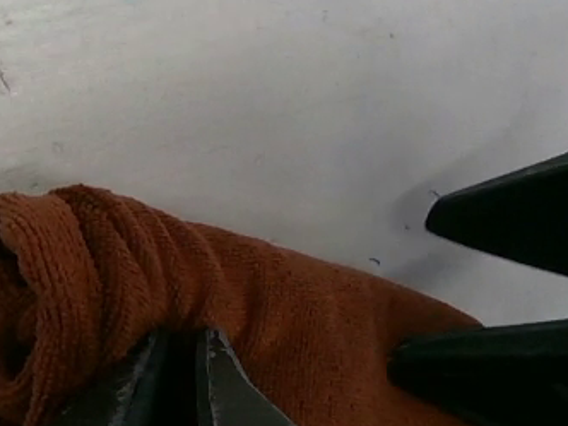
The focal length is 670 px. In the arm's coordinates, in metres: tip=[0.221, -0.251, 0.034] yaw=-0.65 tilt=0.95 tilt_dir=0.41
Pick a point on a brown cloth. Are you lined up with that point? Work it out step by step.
Brown cloth: pixel (65, 274)
Going straight down, the gripper lands at: (183, 338)
Error right in the picture ≈ -0.030 m
Error up in the picture ≈ 0.016 m
Picture right, in the arm's axes = (cos(yaw), sin(yaw)) = (cos(-0.65), sin(-0.65)) = (0.796, -0.605)
Picture up, in the arm's axes = (-sin(yaw), cos(yaw)) = (0.605, 0.796)
Move = error right × picture right + error up × picture up = -0.030 × (0.796, -0.605) + 0.016 × (0.605, 0.796) = (-0.014, 0.031) m
Target = tip + move = (0.221, -0.251) + (-0.014, 0.031) = (0.207, -0.220) m
Length of the move = √((-0.014)² + 0.031²) = 0.034 m
Lined up (within 0.02 m)? 0.034 ≥ 0.02, so no
